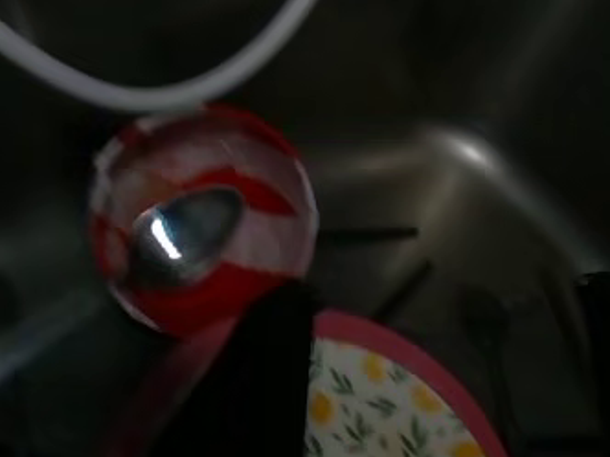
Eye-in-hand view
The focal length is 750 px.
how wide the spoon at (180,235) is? About 4.9 cm
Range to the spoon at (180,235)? About 37.4 cm
